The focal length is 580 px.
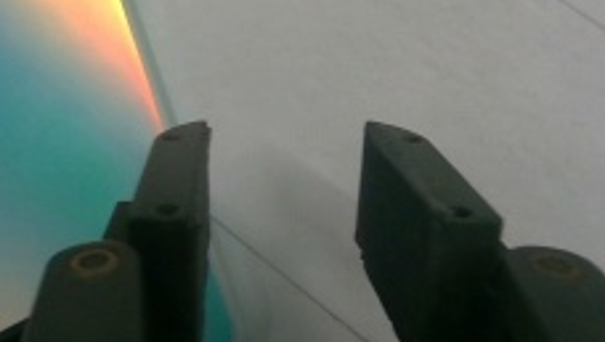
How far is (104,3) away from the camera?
0.138 metres

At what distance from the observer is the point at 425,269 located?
0.259 feet

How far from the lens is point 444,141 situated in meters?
0.141

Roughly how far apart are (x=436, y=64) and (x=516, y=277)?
0.080 metres

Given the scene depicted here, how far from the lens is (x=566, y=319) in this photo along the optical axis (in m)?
0.065

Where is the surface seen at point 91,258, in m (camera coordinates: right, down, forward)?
(-0.026, 0.011, 0.068)

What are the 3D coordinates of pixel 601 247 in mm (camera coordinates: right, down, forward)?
(67, 17, 140)

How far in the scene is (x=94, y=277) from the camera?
0.211 feet

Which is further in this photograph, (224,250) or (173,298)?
(224,250)

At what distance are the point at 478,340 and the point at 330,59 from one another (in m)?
0.080

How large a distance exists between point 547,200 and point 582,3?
0.048m

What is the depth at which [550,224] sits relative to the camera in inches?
5.52

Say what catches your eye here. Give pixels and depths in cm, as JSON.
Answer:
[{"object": "phone case", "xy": [1, 104], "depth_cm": 13.6}]

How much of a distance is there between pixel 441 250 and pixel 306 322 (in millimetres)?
67

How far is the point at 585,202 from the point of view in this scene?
0.141m

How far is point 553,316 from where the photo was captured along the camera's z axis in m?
0.065

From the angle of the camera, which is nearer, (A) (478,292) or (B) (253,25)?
(A) (478,292)
